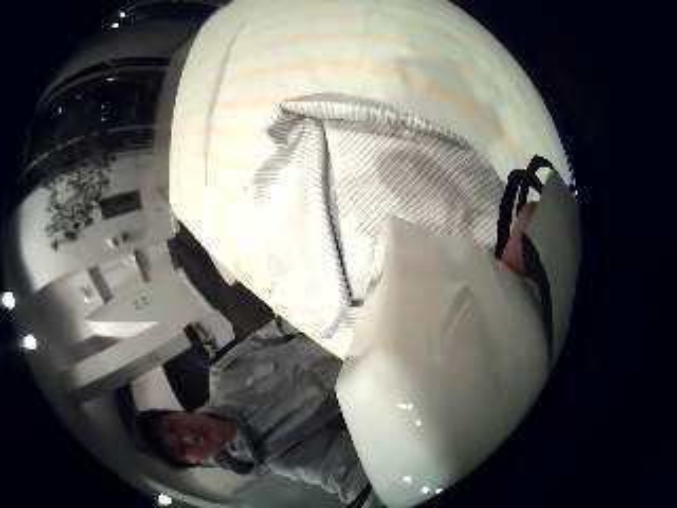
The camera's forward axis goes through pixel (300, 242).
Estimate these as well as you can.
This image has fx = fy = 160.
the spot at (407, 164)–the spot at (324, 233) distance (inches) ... 4.4
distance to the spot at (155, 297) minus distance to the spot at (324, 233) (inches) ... 83.8
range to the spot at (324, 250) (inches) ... 7.3
